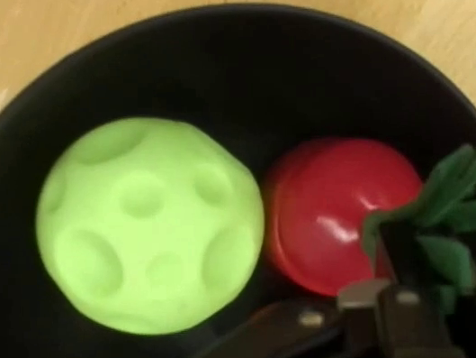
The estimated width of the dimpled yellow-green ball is 6.1 centimeters.
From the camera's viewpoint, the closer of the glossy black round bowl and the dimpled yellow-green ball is the dimpled yellow-green ball.
